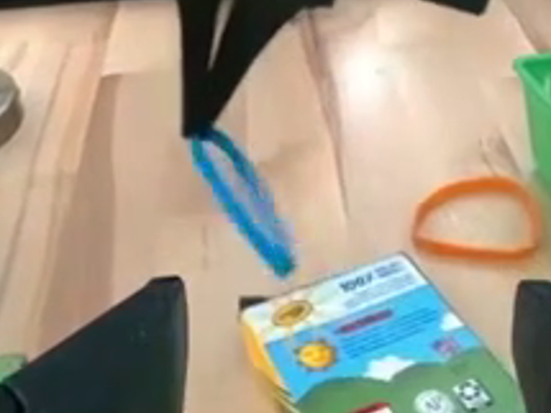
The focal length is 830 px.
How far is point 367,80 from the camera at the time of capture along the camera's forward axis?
1.662 feet

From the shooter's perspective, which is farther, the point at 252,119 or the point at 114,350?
the point at 252,119

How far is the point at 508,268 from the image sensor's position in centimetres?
36.8

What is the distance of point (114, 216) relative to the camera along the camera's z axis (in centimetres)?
41.7

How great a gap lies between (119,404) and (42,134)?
42.9cm

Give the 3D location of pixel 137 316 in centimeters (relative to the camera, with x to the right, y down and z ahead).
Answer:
(-1.5, 1.2, 9.3)

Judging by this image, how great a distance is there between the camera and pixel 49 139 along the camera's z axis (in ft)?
1.57

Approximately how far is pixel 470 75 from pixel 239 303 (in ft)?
0.75

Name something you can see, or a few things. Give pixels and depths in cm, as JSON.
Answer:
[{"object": "green-white box", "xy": [390, 383], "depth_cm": 28.7}]

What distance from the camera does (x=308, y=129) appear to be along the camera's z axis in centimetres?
46.7

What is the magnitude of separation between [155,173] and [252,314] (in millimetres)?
150

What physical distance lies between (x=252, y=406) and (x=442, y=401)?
7.6cm

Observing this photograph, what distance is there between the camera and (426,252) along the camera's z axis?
379 millimetres

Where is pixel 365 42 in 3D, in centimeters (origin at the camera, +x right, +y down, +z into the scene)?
(5.9, -10.8, 54.3)

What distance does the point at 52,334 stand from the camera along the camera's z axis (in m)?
0.36

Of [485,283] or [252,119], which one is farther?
[252,119]

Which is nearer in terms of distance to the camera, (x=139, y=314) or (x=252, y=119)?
(x=139, y=314)

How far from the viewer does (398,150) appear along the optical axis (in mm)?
445
